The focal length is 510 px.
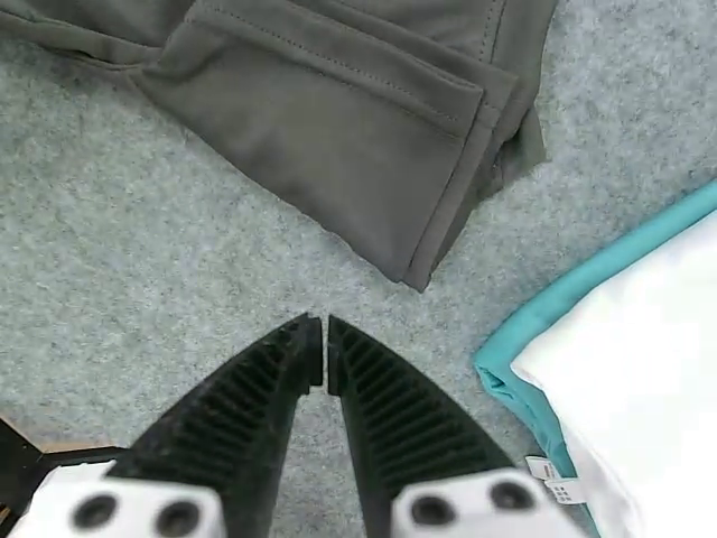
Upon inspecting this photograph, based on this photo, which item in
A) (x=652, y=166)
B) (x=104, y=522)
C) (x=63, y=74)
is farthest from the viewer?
(x=652, y=166)

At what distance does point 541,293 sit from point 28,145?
0.781ft

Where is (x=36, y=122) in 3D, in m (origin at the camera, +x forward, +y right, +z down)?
(0.212, -0.132, -0.059)

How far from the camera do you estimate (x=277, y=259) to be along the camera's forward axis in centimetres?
23.8

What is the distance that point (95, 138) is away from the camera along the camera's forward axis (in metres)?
0.22

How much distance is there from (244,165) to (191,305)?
0.07 m

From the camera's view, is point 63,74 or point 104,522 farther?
point 63,74

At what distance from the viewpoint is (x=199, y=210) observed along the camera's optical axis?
22.8cm

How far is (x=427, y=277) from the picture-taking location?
22.4cm

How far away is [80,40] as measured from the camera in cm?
19.6

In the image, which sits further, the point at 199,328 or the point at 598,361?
the point at 199,328

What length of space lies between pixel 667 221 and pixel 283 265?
0.570ft

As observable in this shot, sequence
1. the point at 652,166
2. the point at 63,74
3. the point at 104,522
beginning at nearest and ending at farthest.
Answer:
1. the point at 104,522
2. the point at 63,74
3. the point at 652,166

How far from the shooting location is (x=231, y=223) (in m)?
0.23

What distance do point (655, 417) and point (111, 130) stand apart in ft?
0.86

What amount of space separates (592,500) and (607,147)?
0.17 m

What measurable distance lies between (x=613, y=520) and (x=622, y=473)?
1.44 inches

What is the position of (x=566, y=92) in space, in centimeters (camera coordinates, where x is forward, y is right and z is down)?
(21.8, 9.1, -7.3)

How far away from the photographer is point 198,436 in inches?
3.54

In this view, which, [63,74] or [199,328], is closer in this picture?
[63,74]

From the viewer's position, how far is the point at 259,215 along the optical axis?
23.1 centimetres

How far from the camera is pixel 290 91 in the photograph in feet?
0.70

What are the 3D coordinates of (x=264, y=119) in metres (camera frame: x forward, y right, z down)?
(0.215, -0.037, -0.061)
